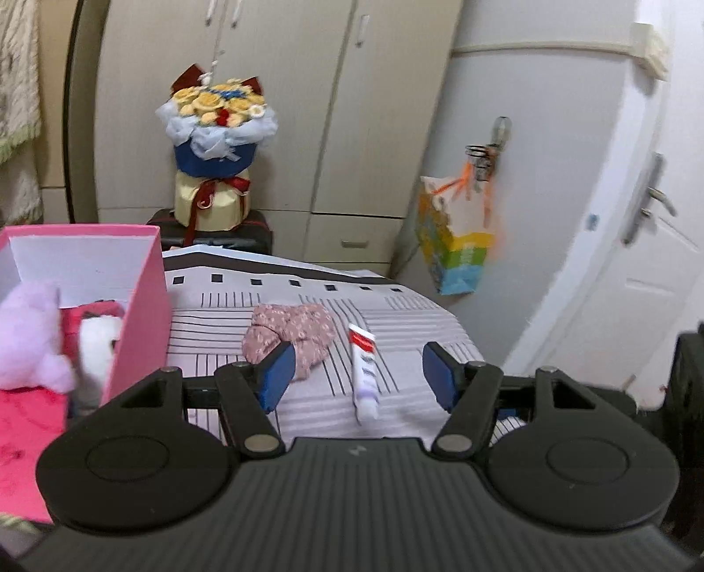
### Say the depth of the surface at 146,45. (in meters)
I'd say 0.585 m.

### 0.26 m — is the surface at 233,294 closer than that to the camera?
No.

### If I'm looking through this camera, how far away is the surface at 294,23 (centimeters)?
69.8 cm from the camera.

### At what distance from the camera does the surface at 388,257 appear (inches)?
49.8 in, roughly.

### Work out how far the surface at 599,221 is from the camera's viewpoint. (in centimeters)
Its depth is about 51.0 cm.

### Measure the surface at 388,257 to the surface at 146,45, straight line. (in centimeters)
It's about 111.3 cm.

